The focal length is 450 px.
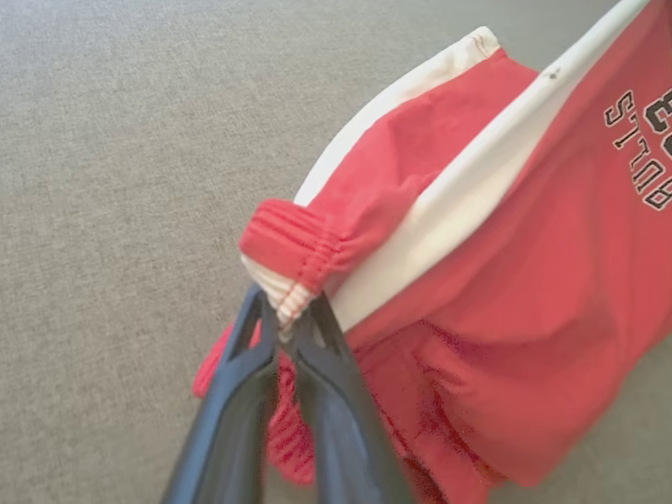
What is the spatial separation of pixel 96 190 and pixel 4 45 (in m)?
0.113

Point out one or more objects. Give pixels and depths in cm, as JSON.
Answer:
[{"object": "grey sofa seat", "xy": [20, 131], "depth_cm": 18.5}]

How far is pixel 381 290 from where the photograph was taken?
0.114 metres

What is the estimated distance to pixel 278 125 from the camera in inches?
9.10

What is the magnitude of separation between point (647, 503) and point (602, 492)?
0.027 m

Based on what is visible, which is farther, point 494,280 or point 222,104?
point 222,104

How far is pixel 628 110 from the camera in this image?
8.96 inches

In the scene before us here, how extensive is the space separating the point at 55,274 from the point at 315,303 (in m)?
0.119

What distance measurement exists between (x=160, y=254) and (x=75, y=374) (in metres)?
0.055

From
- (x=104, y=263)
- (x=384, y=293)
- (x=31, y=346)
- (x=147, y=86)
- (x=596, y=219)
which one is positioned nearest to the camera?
(x=384, y=293)

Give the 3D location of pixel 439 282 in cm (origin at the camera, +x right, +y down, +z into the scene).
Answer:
(2.9, 0.8, 12.9)

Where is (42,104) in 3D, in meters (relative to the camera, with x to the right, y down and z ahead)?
(-0.141, -0.072, 0.197)

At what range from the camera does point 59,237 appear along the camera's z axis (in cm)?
16.6

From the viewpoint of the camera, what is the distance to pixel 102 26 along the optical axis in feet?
0.786

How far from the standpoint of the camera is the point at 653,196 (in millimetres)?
229

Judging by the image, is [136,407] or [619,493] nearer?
[136,407]

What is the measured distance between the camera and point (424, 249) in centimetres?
12.0

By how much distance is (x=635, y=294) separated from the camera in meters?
0.210
